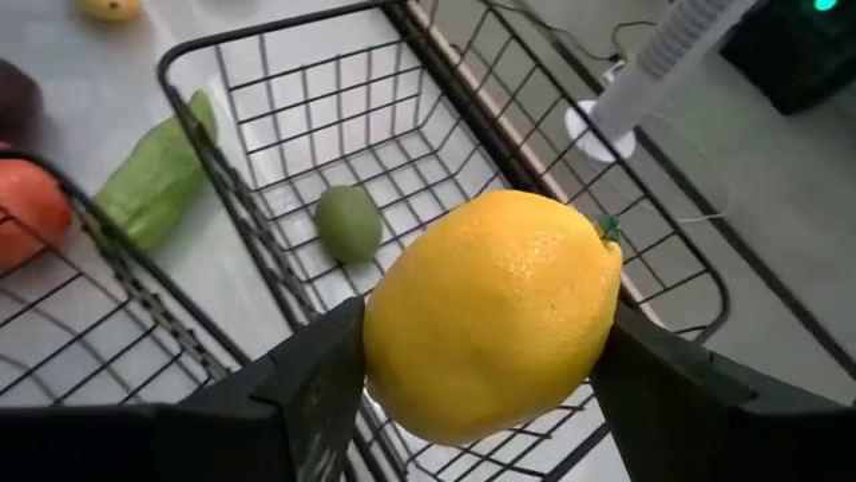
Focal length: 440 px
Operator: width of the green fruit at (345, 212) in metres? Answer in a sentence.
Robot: I'd put it at 0.049 meters.
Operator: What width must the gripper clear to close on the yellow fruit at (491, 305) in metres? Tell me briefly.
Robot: roughly 0.060 meters
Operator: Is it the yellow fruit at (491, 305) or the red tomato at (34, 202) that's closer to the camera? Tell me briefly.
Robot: Should be the yellow fruit.
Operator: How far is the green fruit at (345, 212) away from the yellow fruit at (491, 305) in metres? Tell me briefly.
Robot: About 0.243 meters apart.
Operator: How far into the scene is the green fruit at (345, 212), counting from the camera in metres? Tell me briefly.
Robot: 0.311 meters or so.
